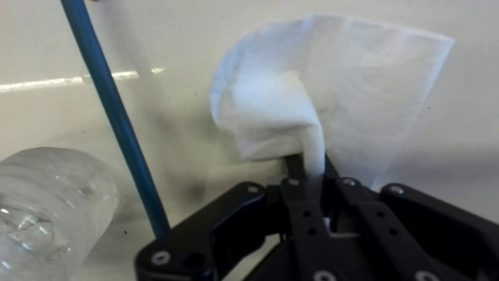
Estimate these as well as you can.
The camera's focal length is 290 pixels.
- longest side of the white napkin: 4.5 inches
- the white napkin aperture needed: 3.1 inches
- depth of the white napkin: 6.0 inches
